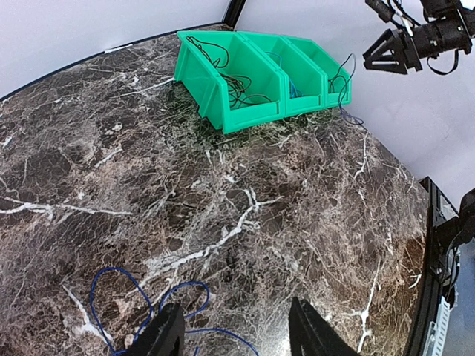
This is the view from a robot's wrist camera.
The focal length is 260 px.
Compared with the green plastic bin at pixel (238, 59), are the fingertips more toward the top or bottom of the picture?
bottom
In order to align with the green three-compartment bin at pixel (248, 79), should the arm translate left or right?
right
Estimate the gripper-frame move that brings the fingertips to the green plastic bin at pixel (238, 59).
right by 8 millimeters, up by 110 millimeters and forward by 398 millimeters
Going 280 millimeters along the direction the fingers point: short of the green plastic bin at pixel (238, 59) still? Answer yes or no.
yes
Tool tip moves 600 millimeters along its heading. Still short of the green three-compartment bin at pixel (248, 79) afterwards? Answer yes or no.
no
